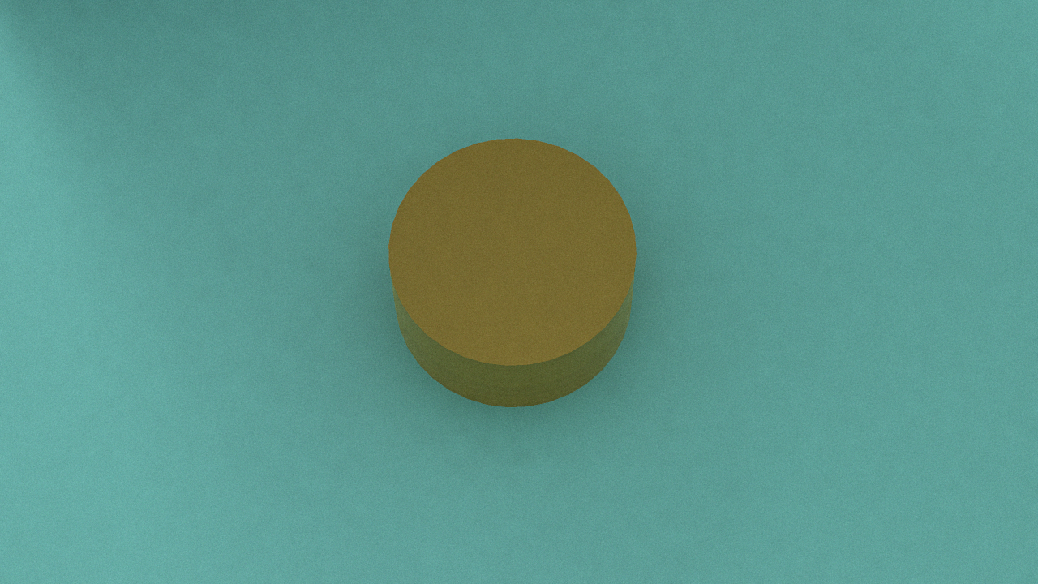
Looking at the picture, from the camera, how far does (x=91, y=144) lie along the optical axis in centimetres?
44.2

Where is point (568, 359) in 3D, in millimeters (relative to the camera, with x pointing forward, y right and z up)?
(406, 9, -12)

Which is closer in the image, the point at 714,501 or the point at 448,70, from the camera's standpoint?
the point at 714,501

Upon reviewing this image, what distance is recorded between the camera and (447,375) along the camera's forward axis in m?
0.416

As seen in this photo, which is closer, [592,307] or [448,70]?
[592,307]

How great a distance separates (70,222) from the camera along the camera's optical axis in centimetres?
43.6

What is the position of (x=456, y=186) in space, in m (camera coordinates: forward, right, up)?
(0.415, -0.011, 0.019)

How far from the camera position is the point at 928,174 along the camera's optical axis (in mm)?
438

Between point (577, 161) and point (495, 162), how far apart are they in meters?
0.014

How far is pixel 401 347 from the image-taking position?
0.426m

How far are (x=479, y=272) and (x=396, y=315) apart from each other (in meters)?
0.024

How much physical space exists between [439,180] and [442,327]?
2.8 centimetres

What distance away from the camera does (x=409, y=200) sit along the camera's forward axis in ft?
1.357

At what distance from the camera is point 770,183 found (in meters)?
0.438

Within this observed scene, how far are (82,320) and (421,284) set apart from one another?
0.066m

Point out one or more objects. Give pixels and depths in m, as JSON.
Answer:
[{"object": "cylinder", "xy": [512, 272], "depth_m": 0.408}]

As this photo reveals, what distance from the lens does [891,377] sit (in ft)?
1.387
